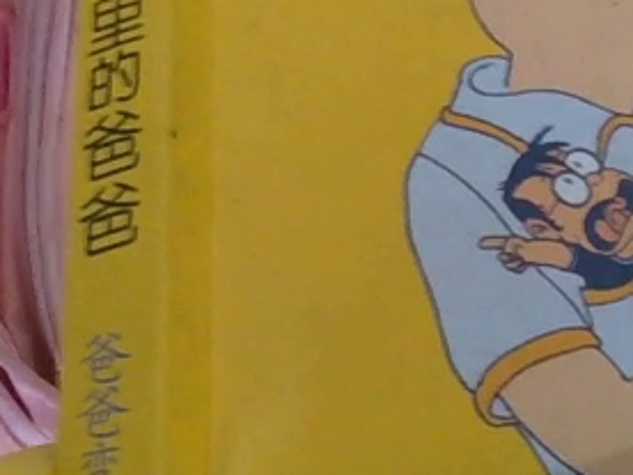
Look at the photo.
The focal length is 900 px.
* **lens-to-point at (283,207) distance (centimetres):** 9.7
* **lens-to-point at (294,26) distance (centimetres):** 10.2
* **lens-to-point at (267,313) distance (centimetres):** 9.4
